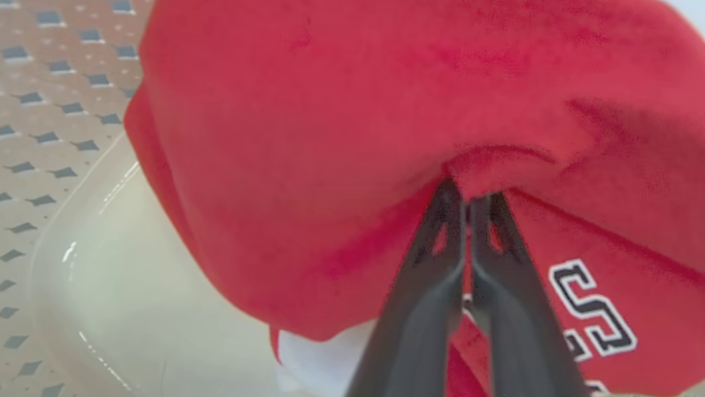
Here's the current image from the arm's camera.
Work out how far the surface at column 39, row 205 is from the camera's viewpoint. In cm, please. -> 17.3 centimeters
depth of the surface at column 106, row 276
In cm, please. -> 19.2 centimeters
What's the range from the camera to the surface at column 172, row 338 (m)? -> 0.196 meters
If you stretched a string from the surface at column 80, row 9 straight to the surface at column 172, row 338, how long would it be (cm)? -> 11.9 centimeters
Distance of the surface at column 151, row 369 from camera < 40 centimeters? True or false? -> true
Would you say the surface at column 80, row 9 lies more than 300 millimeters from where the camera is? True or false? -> false
